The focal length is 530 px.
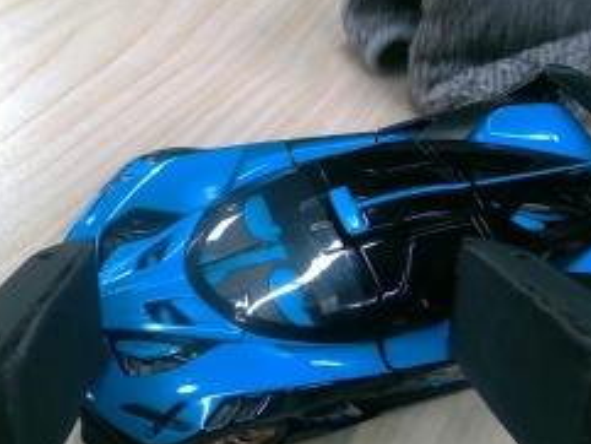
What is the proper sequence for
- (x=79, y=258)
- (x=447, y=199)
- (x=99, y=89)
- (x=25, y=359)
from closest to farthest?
(x=25, y=359) → (x=79, y=258) → (x=447, y=199) → (x=99, y=89)

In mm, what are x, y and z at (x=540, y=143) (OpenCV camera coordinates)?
(59, -19, 140)

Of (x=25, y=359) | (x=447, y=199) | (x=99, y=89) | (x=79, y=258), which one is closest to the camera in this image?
(x=25, y=359)

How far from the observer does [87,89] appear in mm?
165

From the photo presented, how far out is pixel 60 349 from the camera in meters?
0.070

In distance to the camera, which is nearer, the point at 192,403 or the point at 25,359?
the point at 25,359

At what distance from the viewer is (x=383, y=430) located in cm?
11.7

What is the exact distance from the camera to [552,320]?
0.071 metres

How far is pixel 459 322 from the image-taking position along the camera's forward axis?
95 millimetres

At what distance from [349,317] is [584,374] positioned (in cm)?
4.3

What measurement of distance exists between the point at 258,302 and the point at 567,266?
61 millimetres

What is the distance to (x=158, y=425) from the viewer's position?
3.45 inches

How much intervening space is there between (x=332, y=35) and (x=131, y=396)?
0.159 meters

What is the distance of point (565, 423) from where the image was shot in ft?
0.223

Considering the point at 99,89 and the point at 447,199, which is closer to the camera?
the point at 447,199

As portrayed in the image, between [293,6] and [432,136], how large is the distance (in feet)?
0.350

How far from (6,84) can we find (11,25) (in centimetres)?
3.2

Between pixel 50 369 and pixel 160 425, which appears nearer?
pixel 50 369

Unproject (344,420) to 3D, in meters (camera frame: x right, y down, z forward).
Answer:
(0.010, 0.040, 0.108)

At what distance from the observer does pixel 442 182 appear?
0.377 feet

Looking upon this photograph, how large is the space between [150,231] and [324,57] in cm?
11.3

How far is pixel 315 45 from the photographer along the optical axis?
200 mm

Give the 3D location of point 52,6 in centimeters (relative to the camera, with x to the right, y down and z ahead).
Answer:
(-9.0, -8.0, 18.9)
